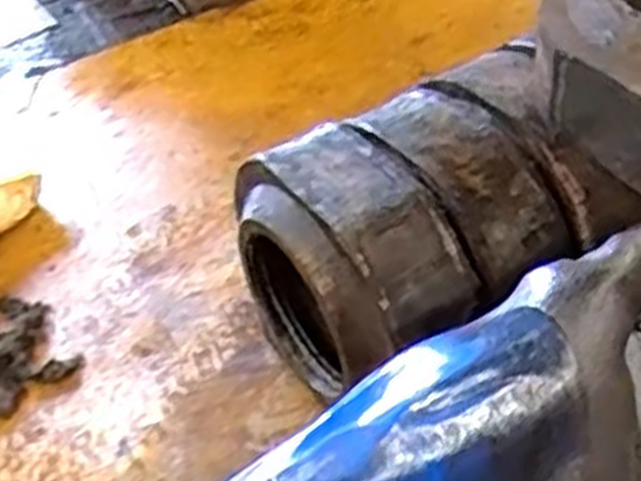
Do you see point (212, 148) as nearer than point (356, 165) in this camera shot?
No

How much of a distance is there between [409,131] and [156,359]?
1.480ft

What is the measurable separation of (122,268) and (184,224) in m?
0.112

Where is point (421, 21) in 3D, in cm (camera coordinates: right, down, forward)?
(18.1, -39.2, 167.8)

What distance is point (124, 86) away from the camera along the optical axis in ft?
5.209

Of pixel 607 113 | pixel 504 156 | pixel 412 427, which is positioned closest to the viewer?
pixel 412 427

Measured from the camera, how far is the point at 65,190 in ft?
4.614

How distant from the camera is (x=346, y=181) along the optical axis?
0.876 m

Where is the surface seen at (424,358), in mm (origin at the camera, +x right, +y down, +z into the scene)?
(34, 38, 311)

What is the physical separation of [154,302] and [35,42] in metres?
0.716

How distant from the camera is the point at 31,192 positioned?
4.526 feet

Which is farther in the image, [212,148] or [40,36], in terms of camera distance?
[40,36]

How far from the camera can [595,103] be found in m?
0.808

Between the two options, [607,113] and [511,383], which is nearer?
[511,383]

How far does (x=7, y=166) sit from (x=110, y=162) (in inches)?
5.75

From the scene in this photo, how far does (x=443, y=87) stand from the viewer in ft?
3.213

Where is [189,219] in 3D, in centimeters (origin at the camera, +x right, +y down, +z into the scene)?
(-18.4, -3.0, 136.3)

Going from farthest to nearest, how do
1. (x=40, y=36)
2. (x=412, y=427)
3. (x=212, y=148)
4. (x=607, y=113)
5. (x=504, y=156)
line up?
(x=40, y=36) → (x=212, y=148) → (x=504, y=156) → (x=607, y=113) → (x=412, y=427)

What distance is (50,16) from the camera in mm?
1829

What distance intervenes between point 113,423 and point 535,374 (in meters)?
0.883

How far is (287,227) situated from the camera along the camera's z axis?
0.876m

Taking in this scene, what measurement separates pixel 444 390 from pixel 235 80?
133.9 centimetres

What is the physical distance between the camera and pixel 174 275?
4.234 feet
